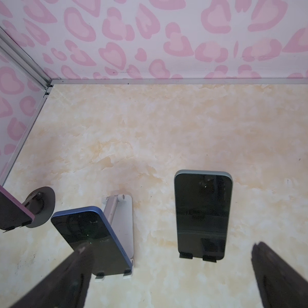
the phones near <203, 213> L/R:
Right
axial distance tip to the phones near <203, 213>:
11.1 cm
